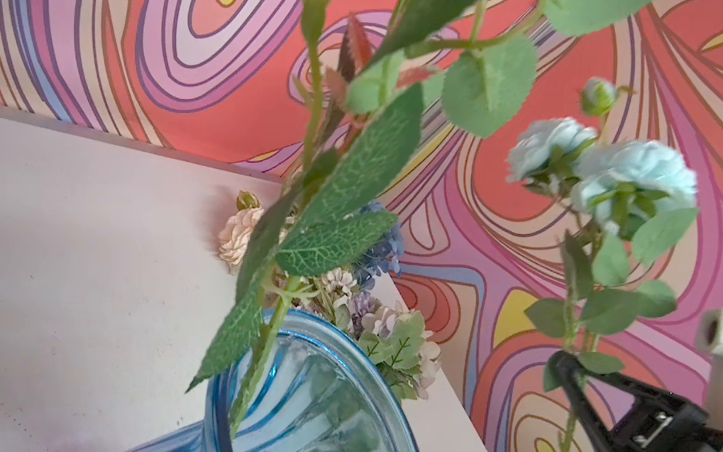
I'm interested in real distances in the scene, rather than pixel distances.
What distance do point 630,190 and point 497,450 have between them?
1.691 feet

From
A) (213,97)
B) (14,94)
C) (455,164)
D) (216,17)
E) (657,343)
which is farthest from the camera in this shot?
(455,164)

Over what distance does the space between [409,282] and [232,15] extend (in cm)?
53.4

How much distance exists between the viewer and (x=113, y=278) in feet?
1.297

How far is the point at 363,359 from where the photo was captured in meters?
0.211

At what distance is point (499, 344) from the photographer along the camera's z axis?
78.8 cm

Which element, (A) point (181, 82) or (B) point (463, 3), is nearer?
(B) point (463, 3)

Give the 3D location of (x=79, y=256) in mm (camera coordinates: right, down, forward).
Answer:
(-249, 25, 382)

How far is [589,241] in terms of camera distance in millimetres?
403

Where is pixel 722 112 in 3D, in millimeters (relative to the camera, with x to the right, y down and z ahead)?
(426, -128, 673)

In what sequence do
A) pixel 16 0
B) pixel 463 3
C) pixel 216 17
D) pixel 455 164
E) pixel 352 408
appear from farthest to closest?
1. pixel 455 164
2. pixel 216 17
3. pixel 16 0
4. pixel 352 408
5. pixel 463 3

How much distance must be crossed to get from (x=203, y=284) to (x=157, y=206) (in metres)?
0.099

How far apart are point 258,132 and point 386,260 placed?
250mm

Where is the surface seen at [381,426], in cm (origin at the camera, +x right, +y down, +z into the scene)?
(0.7, 8.0, 20.7)

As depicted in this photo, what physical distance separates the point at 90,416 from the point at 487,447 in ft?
2.088

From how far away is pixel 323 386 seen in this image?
8.23 inches

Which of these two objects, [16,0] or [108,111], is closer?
[16,0]

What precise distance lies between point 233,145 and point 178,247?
0.228 m

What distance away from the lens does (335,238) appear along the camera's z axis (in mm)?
143

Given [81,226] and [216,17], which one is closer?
[81,226]

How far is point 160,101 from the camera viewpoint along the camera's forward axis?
540 millimetres

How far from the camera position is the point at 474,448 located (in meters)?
0.690

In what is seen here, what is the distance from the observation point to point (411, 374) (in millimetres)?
529
